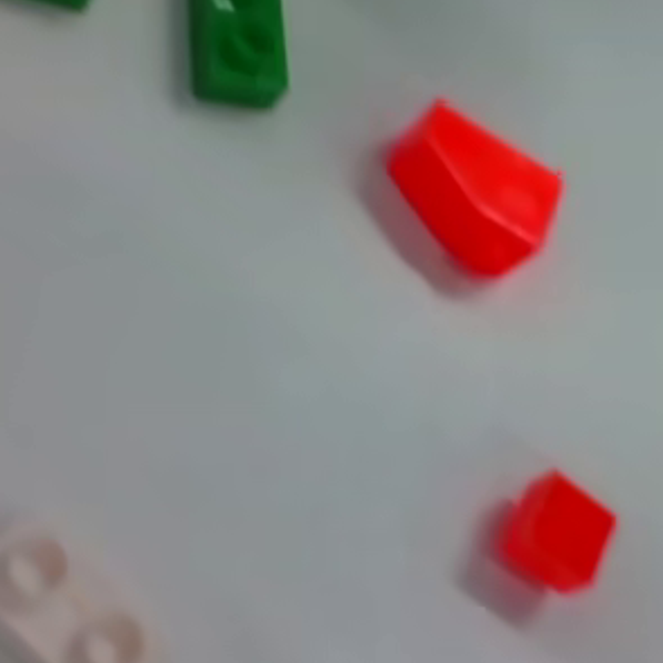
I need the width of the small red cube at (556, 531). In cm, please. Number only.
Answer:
1.8
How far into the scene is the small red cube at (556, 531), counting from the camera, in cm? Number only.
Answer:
24.1
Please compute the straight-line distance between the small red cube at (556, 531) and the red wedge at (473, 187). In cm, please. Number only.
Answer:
6.7
